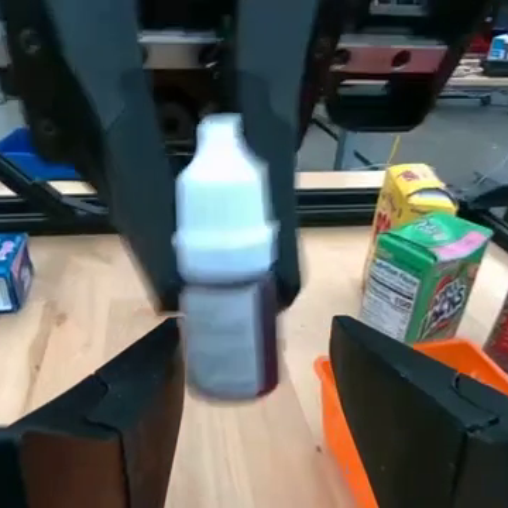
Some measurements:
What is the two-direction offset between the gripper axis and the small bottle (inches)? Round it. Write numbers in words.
Left: zero inches / up: one inch
